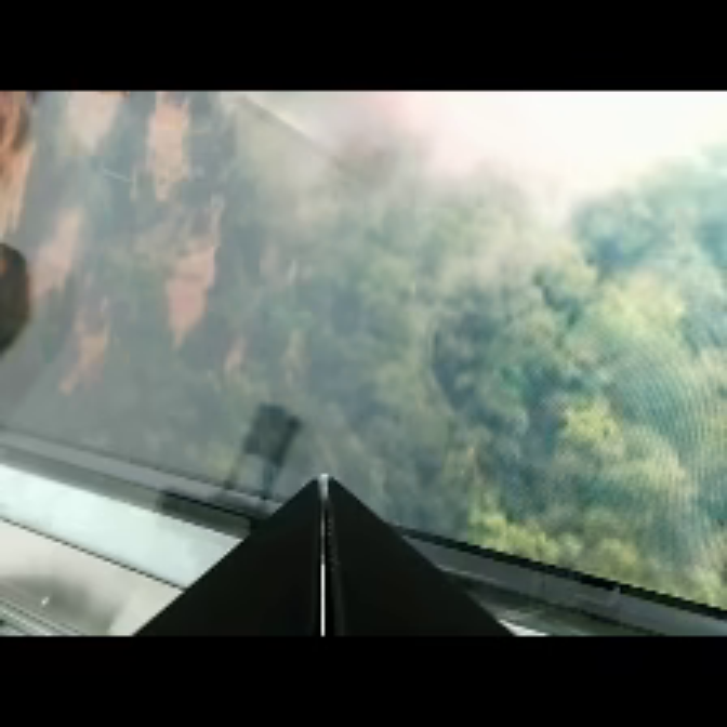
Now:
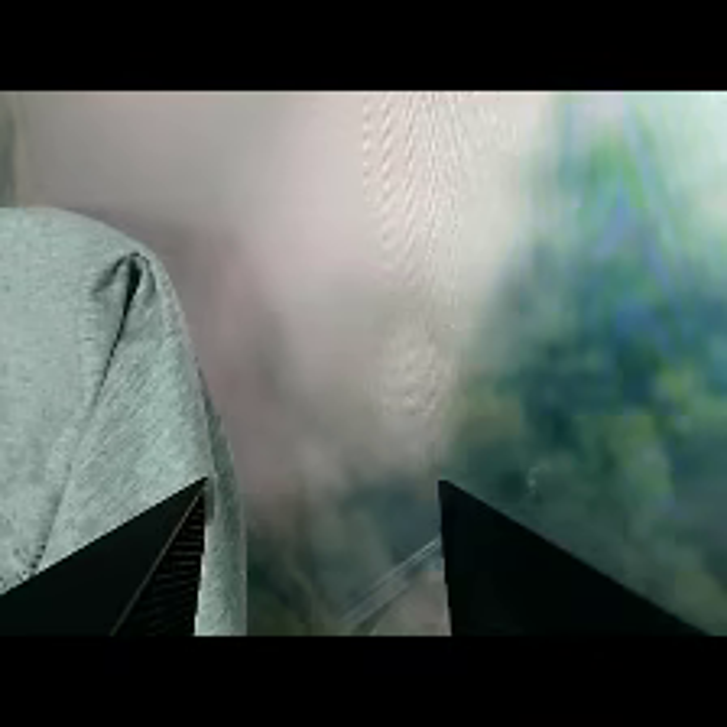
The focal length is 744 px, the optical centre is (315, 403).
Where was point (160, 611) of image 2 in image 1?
on the gripper
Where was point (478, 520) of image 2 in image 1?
on the gripper
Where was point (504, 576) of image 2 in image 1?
on the gripper
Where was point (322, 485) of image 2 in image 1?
out of view
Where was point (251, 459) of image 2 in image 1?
out of view
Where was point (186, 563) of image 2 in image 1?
on the gripper
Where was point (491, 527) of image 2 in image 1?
on the gripper
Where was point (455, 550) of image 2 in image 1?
on the gripper
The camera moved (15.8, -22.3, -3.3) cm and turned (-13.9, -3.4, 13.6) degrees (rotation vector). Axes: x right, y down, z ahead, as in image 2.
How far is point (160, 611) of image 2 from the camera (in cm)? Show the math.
Same point in image 1: it moves with the camera, so can't triangulate
Depth ≈ 15.6 cm
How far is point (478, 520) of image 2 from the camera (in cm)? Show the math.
Same point in image 1: it moves with the camera, so can't triangulate
Depth ≈ 16.9 cm
